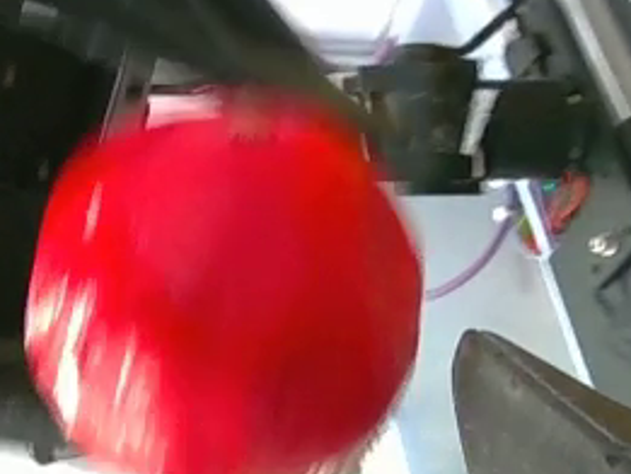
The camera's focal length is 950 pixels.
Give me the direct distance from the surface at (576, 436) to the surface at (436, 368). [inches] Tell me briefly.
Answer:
~29 inches
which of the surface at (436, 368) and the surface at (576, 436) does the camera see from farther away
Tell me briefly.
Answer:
The surface at (436, 368), by depth.
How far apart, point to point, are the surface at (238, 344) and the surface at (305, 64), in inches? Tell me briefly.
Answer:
Roughly 3 inches in a straight line.
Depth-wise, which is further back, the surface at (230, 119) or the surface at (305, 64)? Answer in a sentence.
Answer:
The surface at (305, 64) is further.
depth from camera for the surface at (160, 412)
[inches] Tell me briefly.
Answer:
Looks like 6 inches.
